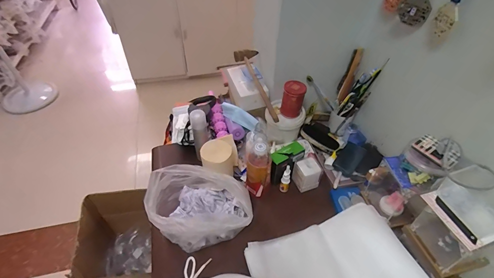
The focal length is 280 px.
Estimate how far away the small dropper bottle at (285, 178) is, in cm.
83.5
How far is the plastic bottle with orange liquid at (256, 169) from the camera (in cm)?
79.3
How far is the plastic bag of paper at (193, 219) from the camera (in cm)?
72.9
